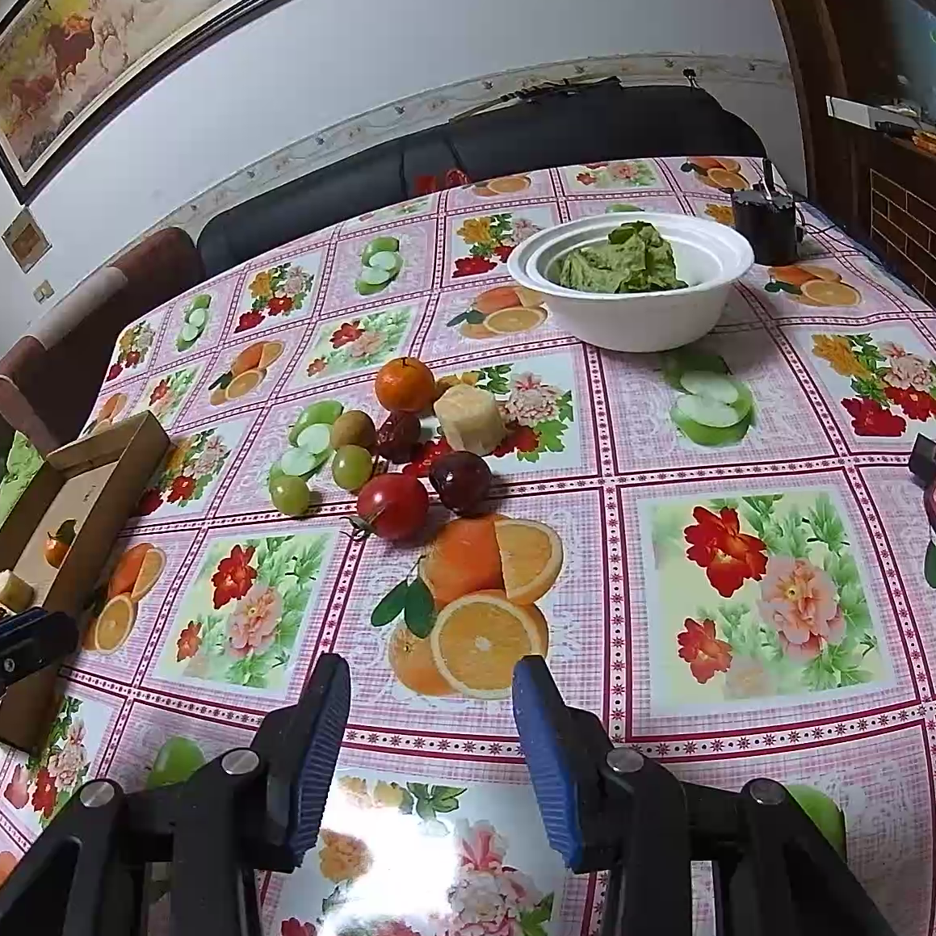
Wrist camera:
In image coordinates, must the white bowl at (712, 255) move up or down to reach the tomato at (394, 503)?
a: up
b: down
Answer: b
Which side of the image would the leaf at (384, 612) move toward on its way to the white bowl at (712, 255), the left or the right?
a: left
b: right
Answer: b
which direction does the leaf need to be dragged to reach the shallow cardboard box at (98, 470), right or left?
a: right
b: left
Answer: b
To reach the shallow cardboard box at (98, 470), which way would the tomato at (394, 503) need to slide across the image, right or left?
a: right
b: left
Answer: b
